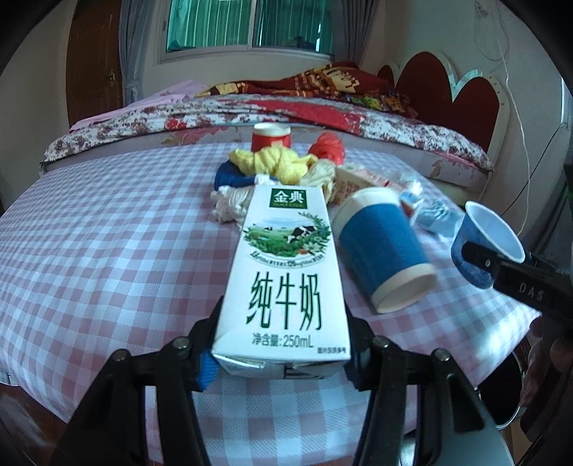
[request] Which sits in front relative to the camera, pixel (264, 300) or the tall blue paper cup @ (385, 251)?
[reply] Pixel (264, 300).
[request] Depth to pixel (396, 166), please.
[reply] 0.437 meters.
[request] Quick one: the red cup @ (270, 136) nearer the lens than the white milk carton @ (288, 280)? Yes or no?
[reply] No.
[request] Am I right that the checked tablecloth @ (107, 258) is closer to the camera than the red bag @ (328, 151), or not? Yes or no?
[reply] Yes.
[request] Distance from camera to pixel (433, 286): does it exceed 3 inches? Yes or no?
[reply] Yes.
